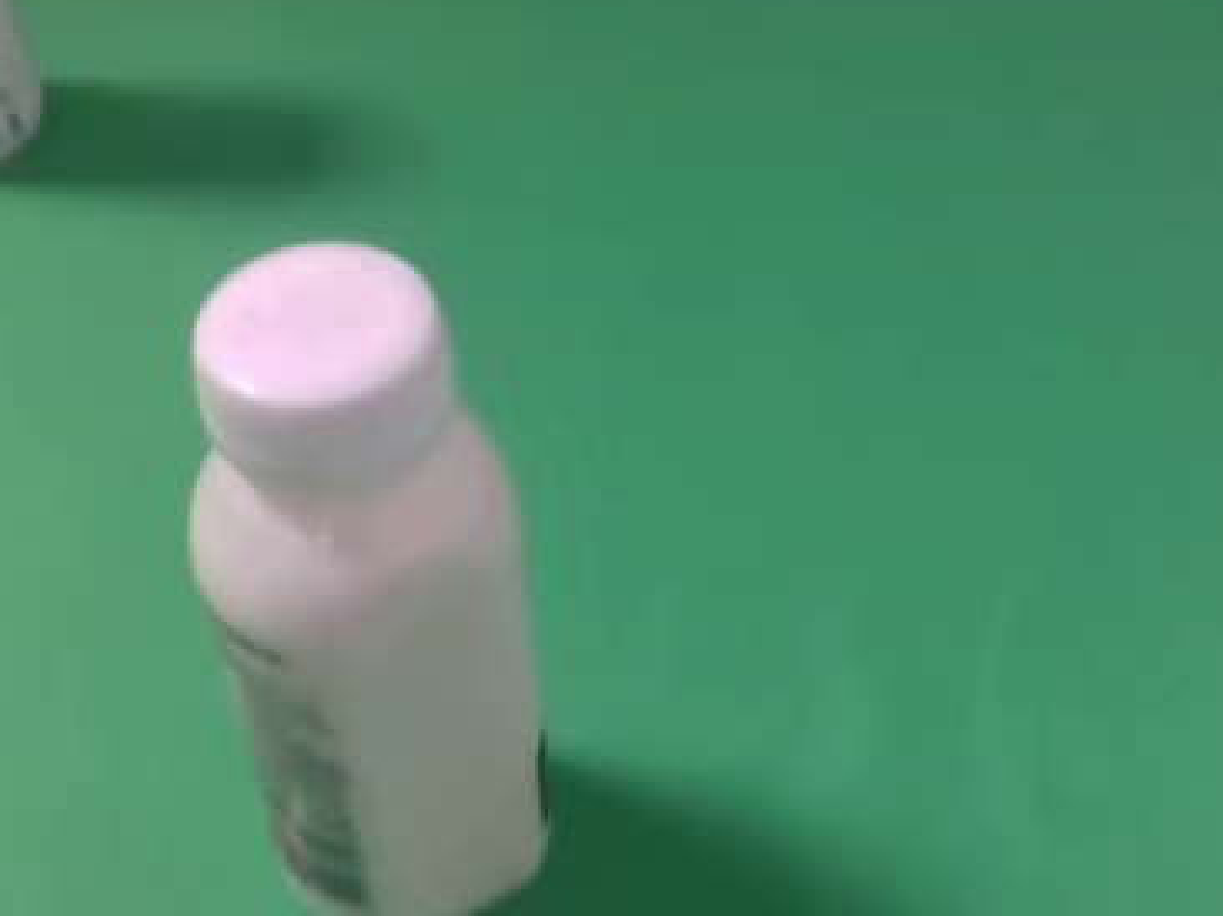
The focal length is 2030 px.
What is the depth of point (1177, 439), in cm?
49.7
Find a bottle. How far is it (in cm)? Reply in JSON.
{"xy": [355, 539], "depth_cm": 31.3}
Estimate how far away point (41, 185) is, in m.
0.576
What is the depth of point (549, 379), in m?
0.518
